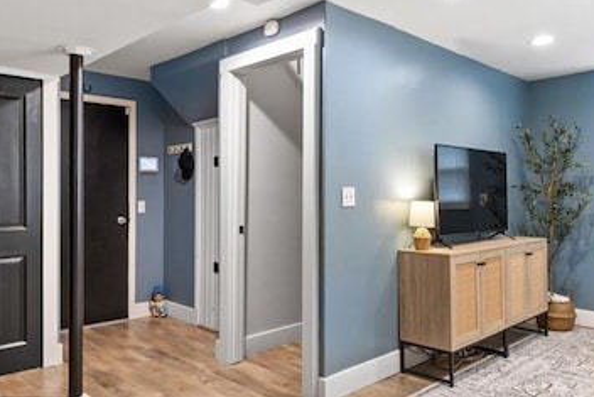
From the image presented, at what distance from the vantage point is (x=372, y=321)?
337cm

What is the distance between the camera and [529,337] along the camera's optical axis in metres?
4.40

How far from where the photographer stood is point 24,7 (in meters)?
2.25

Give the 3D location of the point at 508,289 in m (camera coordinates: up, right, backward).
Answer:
(-0.69, 1.60, -3.88)

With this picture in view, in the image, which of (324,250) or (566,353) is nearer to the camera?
(324,250)

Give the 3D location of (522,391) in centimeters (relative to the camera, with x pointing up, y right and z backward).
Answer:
(-118, 139, -318)

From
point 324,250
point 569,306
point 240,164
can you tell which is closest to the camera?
point 324,250

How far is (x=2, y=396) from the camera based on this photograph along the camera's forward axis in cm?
309

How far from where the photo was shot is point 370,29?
337 centimetres

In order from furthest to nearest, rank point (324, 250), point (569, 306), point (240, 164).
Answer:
point (569, 306) → point (240, 164) → point (324, 250)

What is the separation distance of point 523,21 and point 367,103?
1.23 metres

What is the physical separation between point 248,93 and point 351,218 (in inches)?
50.3

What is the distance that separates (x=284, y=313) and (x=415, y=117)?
6.21 feet

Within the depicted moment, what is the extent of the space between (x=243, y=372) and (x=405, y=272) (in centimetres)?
131

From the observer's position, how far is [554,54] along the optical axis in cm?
428

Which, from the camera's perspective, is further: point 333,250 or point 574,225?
point 574,225

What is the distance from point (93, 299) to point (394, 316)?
9.27ft

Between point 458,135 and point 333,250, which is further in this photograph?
point 458,135

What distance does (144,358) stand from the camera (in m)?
3.79

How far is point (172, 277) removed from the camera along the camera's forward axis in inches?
201

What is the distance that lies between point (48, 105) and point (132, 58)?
3.16ft

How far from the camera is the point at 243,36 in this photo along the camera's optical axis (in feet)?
12.0

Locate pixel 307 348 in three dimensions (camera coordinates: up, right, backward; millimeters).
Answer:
(-901, 66, -3087)
